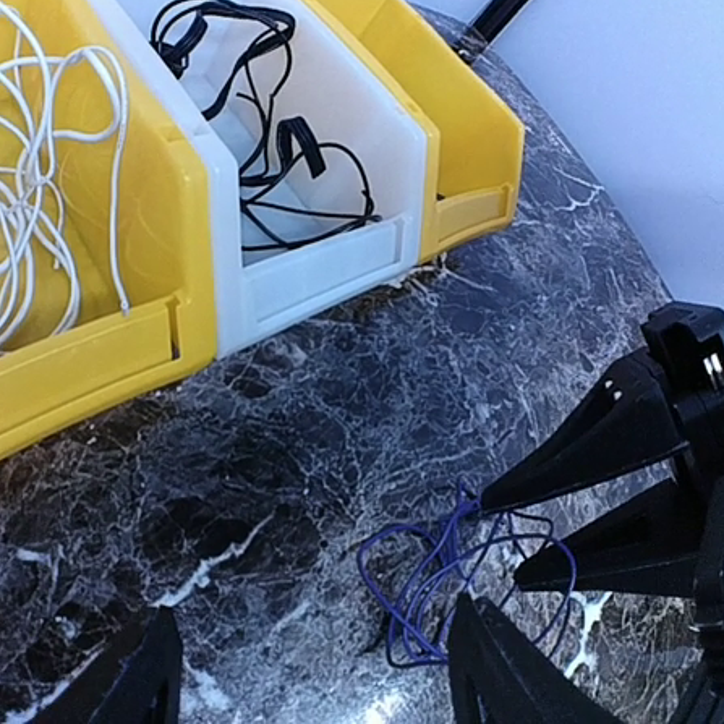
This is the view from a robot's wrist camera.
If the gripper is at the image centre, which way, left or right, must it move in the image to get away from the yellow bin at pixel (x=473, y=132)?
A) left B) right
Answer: A) left
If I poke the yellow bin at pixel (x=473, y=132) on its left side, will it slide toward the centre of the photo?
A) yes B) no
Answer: B) no
